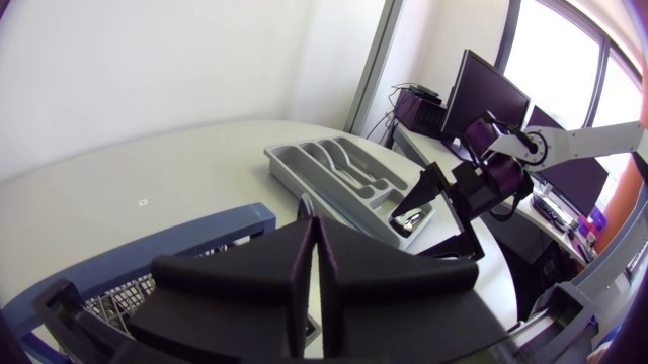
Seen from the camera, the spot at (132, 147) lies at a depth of 0.46 m.
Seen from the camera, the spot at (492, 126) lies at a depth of 0.25 m.
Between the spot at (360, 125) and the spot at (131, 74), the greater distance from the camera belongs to the spot at (360, 125).
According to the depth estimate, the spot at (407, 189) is 0.54 m from the camera.
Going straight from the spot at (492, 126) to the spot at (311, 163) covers 0.38 m.
